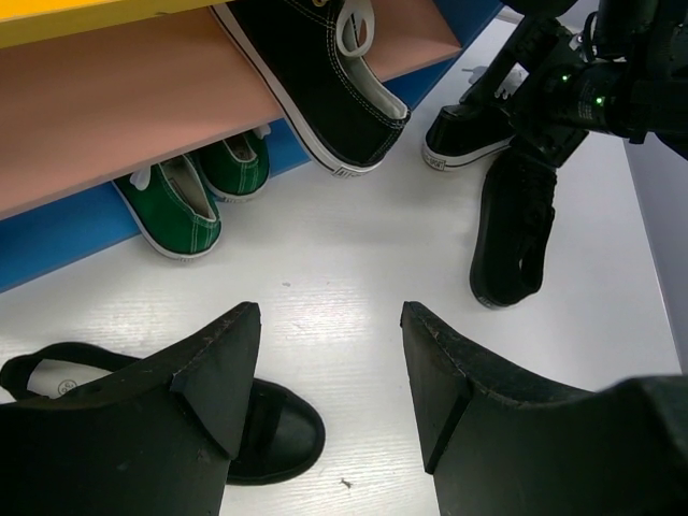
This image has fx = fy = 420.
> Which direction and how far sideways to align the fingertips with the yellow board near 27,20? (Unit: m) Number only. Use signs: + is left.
0.107
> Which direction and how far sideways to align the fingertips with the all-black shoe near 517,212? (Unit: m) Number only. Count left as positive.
-0.213
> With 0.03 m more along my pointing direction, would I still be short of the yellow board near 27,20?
Yep.
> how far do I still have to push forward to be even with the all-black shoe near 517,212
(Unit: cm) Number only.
28.5
